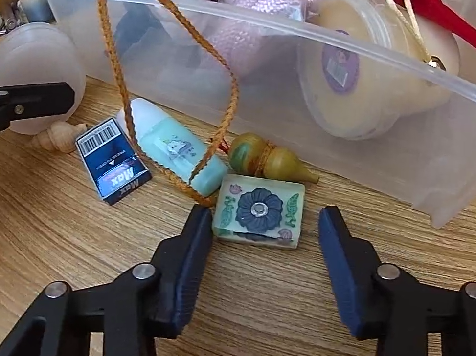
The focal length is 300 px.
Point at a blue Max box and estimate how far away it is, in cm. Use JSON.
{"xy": [117, 171], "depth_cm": 13.6}
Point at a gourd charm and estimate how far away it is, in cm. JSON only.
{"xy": [253, 156], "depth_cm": 13.2}
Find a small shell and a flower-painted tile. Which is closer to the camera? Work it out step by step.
Small shell: at (60, 136), depth: about 14.5 cm
Flower-painted tile: at (261, 211), depth: about 11.8 cm
Compare the depths: 11.8 < 14.5
Closer to the camera: flower-painted tile
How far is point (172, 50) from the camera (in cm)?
12.4
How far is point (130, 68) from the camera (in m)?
0.155
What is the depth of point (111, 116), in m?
0.169
